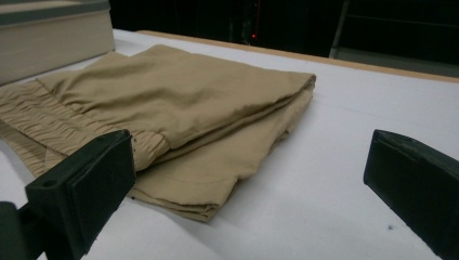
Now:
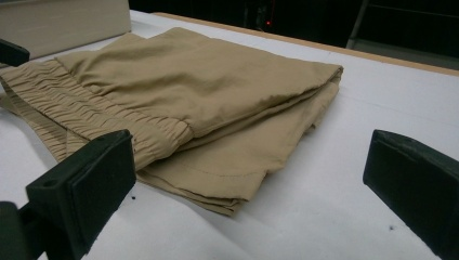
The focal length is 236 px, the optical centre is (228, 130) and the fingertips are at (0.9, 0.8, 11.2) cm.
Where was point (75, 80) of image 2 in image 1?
[56, 100]
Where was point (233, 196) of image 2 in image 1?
[205, 202]
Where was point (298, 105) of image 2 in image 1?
[273, 113]
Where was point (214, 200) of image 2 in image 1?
[190, 208]
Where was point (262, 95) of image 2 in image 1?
[237, 105]
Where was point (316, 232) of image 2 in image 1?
[289, 232]
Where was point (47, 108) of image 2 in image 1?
[27, 128]
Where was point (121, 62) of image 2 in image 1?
[103, 80]
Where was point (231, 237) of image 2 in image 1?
[206, 242]
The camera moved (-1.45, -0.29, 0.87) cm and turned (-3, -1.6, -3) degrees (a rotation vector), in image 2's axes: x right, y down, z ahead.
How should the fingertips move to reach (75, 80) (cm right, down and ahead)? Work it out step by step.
Match in image 1: (56, 100)
Lens distortion: small
With the camera's turn undone = (56, 100) rotated by (3, 1.6, 3) degrees = (67, 79)
Parallax in x = 67 - 75 = -8 px, too small to triangulate
Depth: about 25.1 cm
Right of the camera: about -16.5 cm
Down from the camera: about -5.4 cm
Offset = (right, down, depth) - fingertips = (-16.5, -5.4, 25.1) - (0.9, 0.8, 11.2) = (-17.4, -6.2, 13.9) cm
Between the fingers? no
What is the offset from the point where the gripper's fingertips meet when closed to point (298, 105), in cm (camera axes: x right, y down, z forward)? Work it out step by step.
Match in image 1: (273, 113)
Lens distortion: small
With the camera's turn undone = (273, 113) rotated by (3, 1.6, 3) degrees = (281, 103)
Parallax in x = 281 - 298 = -17 px
Pixels from centre = 281 - 228 = 53 px
Depth = (focal length * move right - pixels from centre * move ahead) / parallax = (236 * (-1.45) - 53 * 0.87) / (-17) = (-342.2 - 46.11) / (-17) = -388.31 / (-17) = 22.8 cm
Right of the camera = (x - centre x) * depth / focal length = (298 - 228) * 22.8 / 236 = 6.8 cm
Down from the camera = (y - centre y) * depth / focal length = (105 - 130) * 22.8 / 236 = -2.4 cm
Offset = (right, down, depth) - fingertips = (6.8, -2.4, 22.8) - (0.9, 0.8, 11.2) = (5.9, -3.2, 11.6) cm
Between the fingers? no
